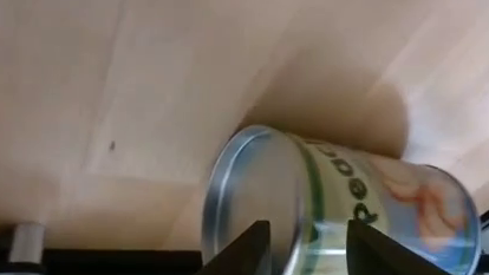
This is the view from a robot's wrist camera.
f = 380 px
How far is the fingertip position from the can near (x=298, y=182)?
About 0.018 m from the can near (x=298, y=182).
